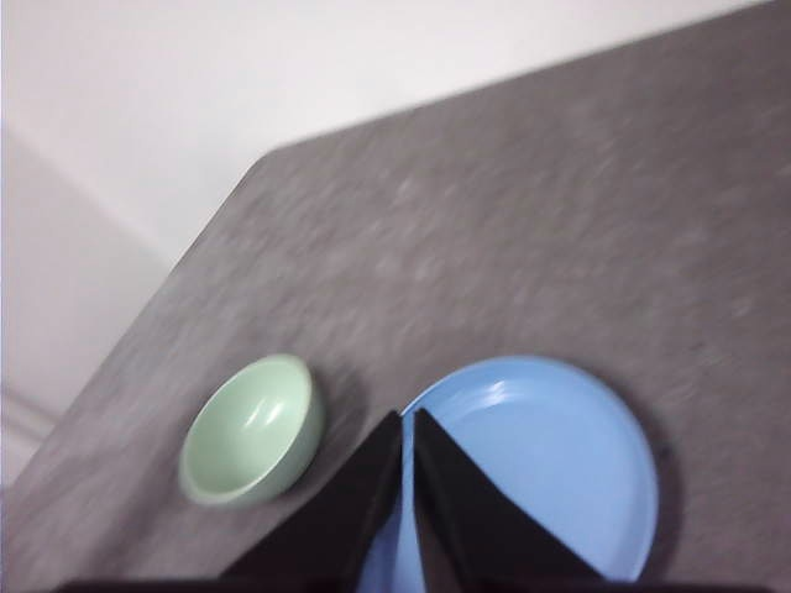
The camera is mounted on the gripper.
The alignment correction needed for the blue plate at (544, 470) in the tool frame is 92 mm to the right and 172 mm down.
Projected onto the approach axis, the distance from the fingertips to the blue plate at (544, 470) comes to 201 mm.
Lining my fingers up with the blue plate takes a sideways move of 92 mm to the right.
